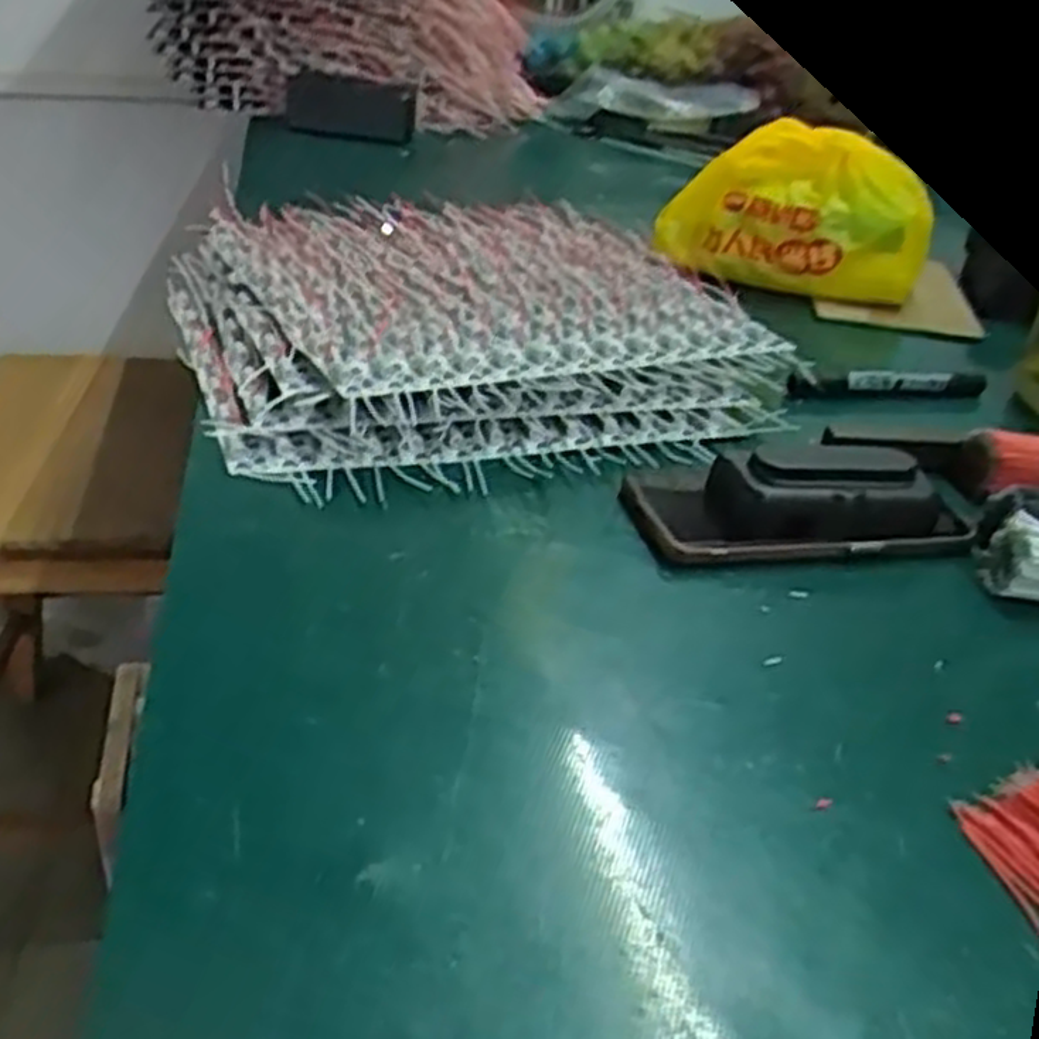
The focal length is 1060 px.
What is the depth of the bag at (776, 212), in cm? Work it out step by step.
Edges: (664, 206), (926, 261)
Real span across the view ≈ 20.2 cm
Span in the image = √((926 - 664)² + (261 - 206)²) = 268 px
Depth = focal length × real span / span in the image = 1060 × 20.2 / 268 = 79.9 cm
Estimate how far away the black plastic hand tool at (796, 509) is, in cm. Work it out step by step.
Edges: (625, 511), (941, 496)
Real span across the view ≈ 15.3 cm
Span in the image = √((941 - 625)² + (511 - 496)²) = 316 px
Depth = focal length × real span / span in the image = 1060 × 15.3 / 316 = 51.3 cm
